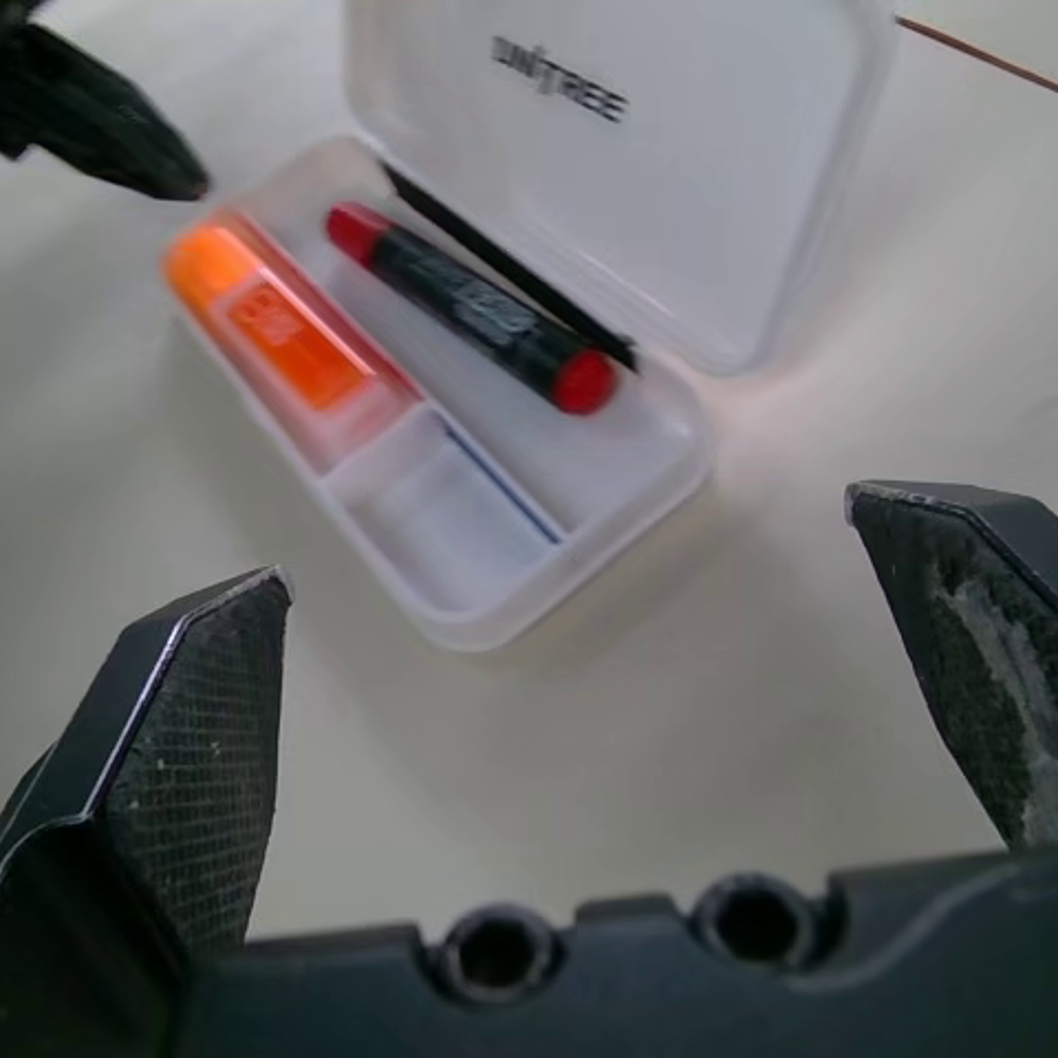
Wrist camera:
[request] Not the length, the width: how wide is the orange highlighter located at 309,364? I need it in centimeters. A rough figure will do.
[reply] 4 cm
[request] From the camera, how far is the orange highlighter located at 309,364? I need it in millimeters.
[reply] 251 mm
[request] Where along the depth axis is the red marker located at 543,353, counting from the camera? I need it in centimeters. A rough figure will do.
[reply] 23 cm
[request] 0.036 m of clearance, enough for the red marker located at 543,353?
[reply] yes
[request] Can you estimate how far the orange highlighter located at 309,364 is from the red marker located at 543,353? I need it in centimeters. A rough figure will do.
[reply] 7 cm
